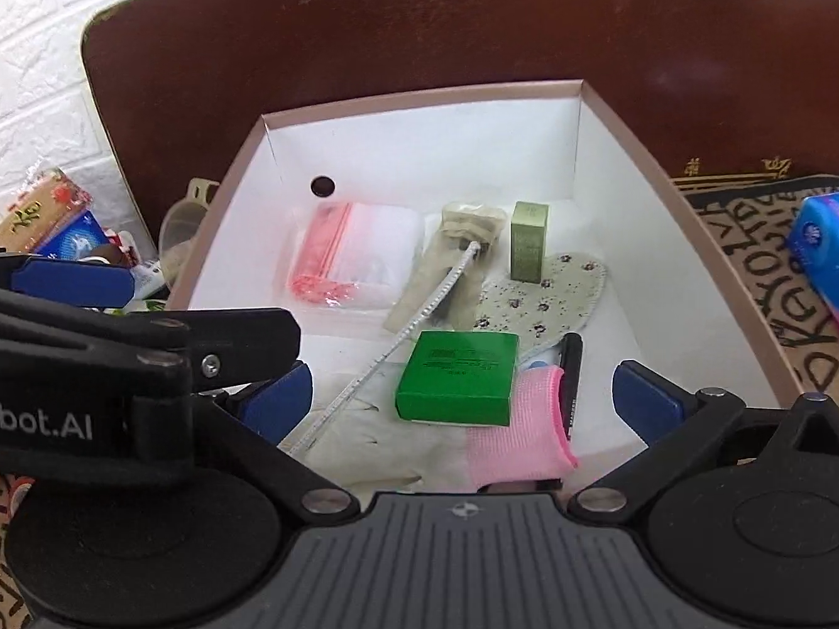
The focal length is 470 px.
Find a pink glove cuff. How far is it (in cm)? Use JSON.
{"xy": [528, 423], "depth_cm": 23.6}
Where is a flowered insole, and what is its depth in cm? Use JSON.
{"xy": [547, 297], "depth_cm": 33.3}
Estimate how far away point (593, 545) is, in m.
0.05
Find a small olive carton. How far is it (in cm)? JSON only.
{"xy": [529, 242], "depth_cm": 31.3}
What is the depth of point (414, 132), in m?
0.36
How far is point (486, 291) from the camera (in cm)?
34.0
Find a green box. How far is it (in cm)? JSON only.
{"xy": [459, 379], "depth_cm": 23.9}
